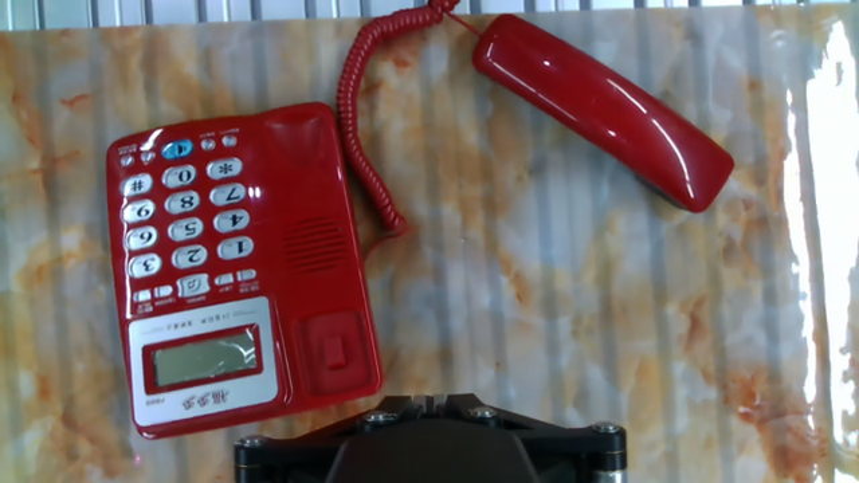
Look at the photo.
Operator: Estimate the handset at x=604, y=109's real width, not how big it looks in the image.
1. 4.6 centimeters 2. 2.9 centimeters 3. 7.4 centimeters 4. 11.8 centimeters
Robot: 1
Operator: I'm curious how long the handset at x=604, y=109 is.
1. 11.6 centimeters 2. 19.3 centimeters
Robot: 2
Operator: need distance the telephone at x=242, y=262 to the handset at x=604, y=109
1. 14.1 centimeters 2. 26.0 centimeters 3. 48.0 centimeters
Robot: 2
